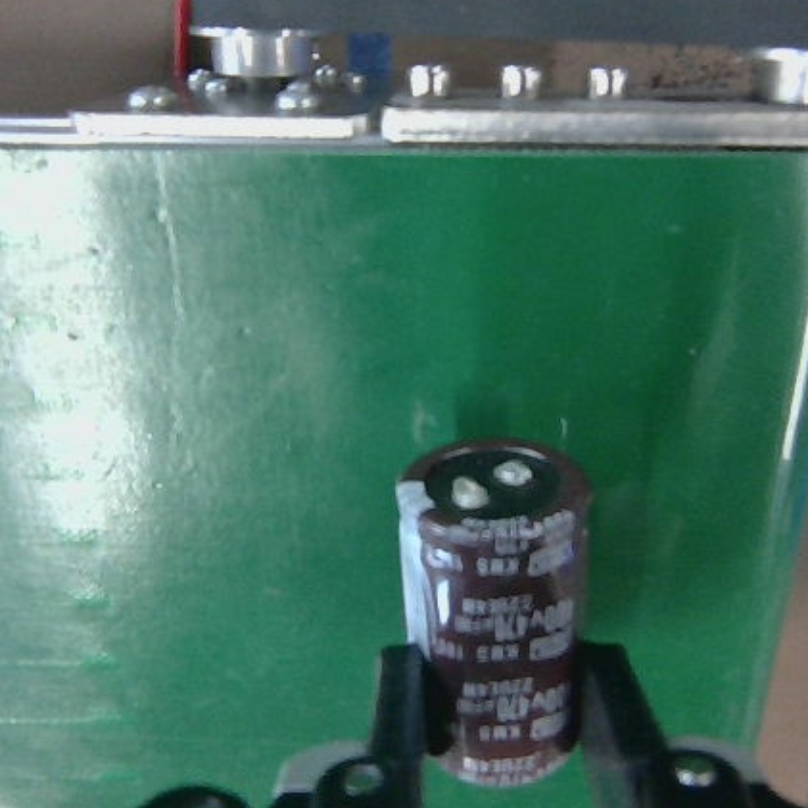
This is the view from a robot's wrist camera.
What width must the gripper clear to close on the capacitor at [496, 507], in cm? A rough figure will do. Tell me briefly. It's about 3cm across.
